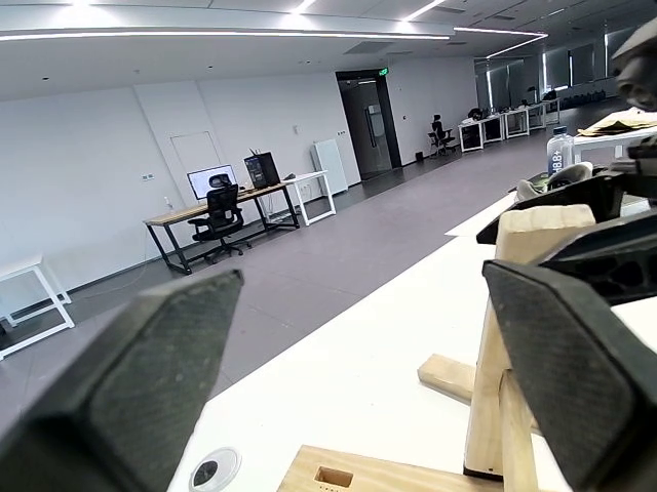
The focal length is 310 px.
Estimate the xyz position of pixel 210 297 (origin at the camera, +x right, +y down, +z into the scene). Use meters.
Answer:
(-0.032, 0.009, 0.079)

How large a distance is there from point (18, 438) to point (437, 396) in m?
0.35

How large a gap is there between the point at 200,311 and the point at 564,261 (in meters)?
0.12

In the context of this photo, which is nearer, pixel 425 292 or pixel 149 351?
pixel 149 351

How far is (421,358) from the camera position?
1.284ft

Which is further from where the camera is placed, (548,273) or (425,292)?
(425,292)

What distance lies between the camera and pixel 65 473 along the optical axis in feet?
0.14

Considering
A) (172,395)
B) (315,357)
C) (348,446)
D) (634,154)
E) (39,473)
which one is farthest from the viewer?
(315,357)

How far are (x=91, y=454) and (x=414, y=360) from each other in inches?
15.13

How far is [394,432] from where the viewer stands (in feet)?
1.01

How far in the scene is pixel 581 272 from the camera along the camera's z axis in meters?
0.10

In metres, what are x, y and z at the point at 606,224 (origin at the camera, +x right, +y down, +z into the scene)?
(0.090, -0.013, 0.104)

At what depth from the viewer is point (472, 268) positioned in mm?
561

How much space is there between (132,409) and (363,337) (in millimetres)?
419

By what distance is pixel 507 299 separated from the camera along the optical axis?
0.09 m

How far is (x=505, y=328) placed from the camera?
89 mm

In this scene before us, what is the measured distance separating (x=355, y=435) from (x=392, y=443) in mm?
39

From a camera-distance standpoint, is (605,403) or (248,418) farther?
(248,418)

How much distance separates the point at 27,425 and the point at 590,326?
0.300 feet

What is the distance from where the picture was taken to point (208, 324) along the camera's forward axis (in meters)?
0.08

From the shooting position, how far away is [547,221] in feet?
0.41

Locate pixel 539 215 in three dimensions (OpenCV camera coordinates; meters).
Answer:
(0.085, -0.020, 0.131)

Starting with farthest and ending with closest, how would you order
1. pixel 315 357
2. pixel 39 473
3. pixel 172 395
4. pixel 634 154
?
pixel 315 357 → pixel 634 154 → pixel 172 395 → pixel 39 473
